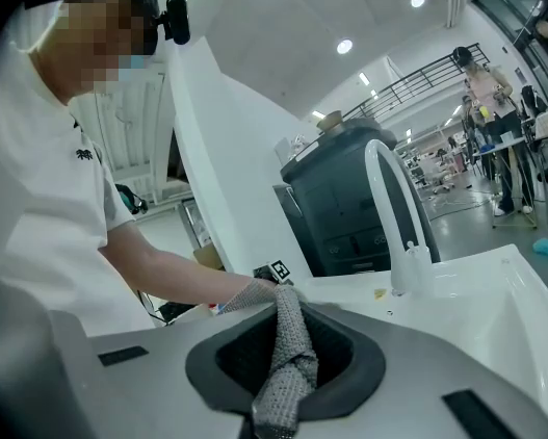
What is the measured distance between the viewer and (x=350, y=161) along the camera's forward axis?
0.562 meters

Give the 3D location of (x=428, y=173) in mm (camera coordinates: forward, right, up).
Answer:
(2614, 3528, 1141)

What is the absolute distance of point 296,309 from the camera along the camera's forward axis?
0.090 metres

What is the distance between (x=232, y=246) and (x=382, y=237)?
0.595 m

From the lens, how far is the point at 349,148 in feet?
1.807

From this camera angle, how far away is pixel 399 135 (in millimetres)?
3231

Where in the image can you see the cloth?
(289, 365)

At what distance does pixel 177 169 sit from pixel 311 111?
3781mm

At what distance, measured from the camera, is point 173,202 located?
3057 millimetres

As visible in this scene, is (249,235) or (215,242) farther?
(215,242)

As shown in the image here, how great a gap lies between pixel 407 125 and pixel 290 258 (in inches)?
193.88

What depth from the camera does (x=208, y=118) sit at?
590 millimetres

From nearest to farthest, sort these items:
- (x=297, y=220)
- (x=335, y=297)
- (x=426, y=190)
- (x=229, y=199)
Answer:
(x=335, y=297) < (x=229, y=199) < (x=297, y=220) < (x=426, y=190)

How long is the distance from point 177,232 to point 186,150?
2833 millimetres

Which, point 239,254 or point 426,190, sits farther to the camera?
point 426,190

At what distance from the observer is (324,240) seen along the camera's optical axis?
75.1 cm

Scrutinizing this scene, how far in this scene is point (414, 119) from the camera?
2.769 meters

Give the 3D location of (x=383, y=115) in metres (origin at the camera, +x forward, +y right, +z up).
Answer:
(3.331, 2.903, 2.904)
